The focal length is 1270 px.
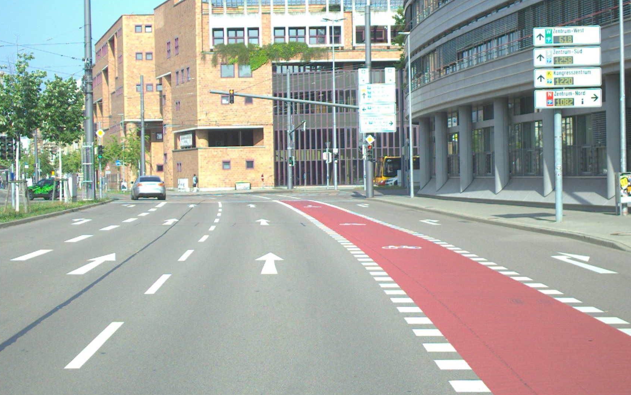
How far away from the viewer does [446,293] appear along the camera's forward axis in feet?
51.3

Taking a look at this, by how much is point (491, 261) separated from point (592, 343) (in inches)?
385

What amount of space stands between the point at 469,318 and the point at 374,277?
5.06m

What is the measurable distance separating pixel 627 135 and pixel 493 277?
23.7 meters

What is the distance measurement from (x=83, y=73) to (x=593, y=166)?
23798 millimetres

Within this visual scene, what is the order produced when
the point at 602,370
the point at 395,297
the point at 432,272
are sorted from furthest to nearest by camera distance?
the point at 432,272
the point at 395,297
the point at 602,370

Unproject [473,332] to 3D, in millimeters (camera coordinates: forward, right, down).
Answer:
(11978, 1482, 1256)

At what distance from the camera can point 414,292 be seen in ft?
51.8

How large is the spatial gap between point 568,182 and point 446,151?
59.4 ft

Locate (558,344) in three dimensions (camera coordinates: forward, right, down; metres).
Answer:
(11.17, 2.13, 1.27)

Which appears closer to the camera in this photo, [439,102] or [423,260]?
[423,260]

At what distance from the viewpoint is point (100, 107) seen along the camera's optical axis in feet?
219

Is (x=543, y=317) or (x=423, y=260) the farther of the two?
(x=423, y=260)

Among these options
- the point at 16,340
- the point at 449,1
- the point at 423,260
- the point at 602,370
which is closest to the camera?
the point at 602,370

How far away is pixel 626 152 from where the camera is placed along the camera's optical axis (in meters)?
40.3

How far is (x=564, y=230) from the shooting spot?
3049 cm

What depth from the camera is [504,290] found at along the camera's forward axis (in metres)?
16.1

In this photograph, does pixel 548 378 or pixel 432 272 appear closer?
pixel 548 378

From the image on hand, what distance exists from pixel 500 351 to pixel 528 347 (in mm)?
290

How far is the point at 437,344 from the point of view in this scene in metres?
11.1

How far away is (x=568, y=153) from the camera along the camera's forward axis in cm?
4646

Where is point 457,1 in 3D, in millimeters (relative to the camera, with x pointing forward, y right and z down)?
(59648, 6630, -9113)

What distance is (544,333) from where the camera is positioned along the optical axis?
12.0 metres
